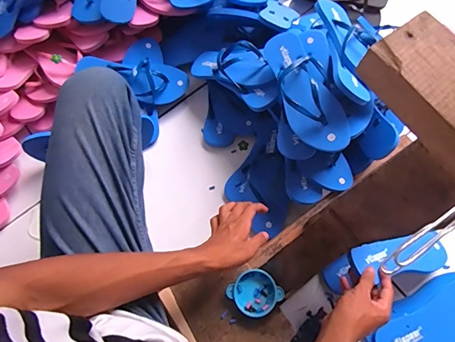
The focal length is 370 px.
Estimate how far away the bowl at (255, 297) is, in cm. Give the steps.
Edges: (238, 275), (271, 311)
Actual size ~ 8.3 cm
Apparent size = sqrt((271 - 238)**2 + (311 - 275)**2) = 49 px
Depth = focal length * actual size / apparent size = 370 * 8.3 / 49 = 62.7 cm
